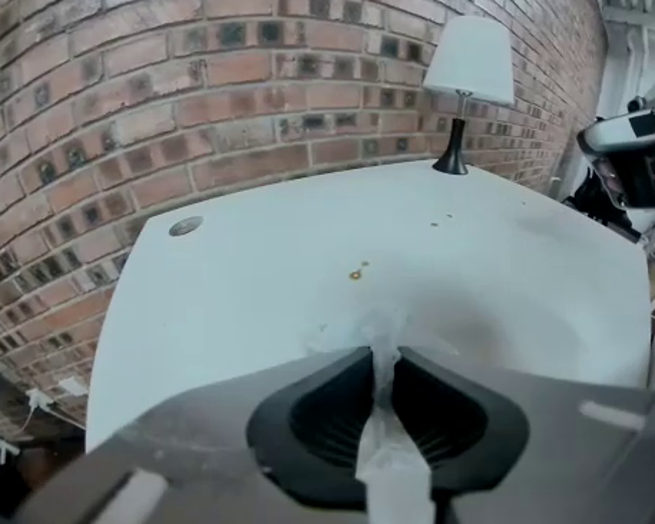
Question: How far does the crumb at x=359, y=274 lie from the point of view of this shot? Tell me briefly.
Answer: The z-distance from the camera to the crumb at x=359, y=274 is 223 mm.

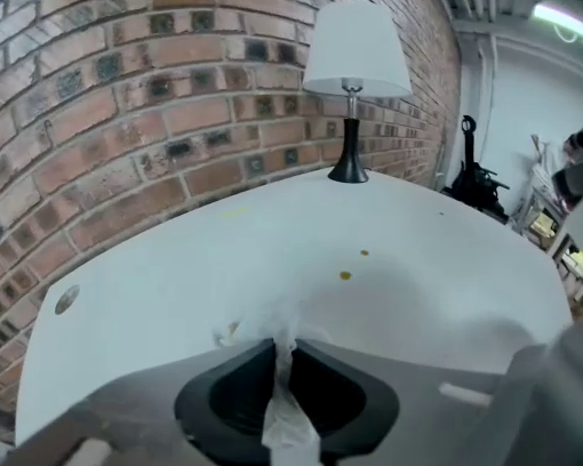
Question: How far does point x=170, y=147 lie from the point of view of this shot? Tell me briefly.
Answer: The z-distance from the camera to point x=170, y=147 is 248 mm.

